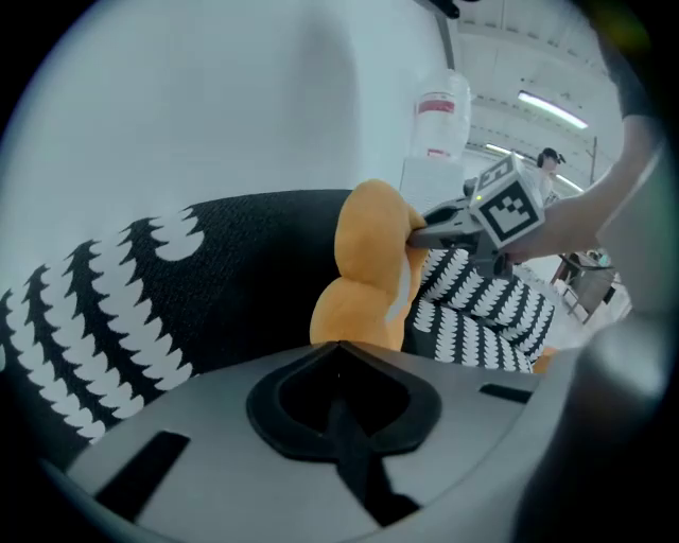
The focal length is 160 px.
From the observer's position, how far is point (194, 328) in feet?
0.429

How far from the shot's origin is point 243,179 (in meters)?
0.195

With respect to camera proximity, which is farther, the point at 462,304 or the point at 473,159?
the point at 473,159

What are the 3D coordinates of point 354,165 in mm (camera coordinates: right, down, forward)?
(38, -267, 392)

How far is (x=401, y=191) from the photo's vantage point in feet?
2.444

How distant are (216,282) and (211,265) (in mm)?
19

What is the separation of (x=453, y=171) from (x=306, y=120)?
2.184ft

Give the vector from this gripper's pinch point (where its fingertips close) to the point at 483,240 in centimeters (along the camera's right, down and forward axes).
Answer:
(15.9, -8.3, 4.2)

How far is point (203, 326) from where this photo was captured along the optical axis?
13.8 centimetres

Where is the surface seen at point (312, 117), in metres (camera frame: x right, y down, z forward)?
(-0.053, -0.276, 0.235)

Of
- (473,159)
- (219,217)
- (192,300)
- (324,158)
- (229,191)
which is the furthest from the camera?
(473,159)

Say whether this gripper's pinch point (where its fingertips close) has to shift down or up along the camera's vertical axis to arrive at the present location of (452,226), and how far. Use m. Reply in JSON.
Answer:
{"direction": "up", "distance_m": 0.102}

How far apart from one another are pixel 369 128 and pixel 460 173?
0.468m

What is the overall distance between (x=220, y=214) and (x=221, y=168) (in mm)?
74

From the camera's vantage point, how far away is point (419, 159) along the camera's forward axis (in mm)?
631

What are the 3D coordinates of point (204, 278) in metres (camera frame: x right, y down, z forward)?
(-0.140, 0.013, 0.137)

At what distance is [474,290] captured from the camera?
0.372 metres

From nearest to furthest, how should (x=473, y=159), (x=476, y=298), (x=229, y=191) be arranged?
(x=229, y=191) < (x=476, y=298) < (x=473, y=159)

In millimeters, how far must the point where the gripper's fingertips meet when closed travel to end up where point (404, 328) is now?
315

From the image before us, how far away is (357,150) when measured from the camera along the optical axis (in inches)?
14.79

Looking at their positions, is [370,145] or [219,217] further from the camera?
[370,145]

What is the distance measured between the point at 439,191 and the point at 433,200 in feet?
0.175

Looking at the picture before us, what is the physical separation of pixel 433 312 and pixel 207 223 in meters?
0.505

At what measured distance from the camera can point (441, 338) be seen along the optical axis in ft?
1.083

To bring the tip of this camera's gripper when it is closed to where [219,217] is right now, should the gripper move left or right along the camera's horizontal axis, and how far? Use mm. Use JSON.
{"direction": "left", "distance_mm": 143}

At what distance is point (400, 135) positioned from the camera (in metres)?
0.553

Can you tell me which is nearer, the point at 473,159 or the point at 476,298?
the point at 476,298
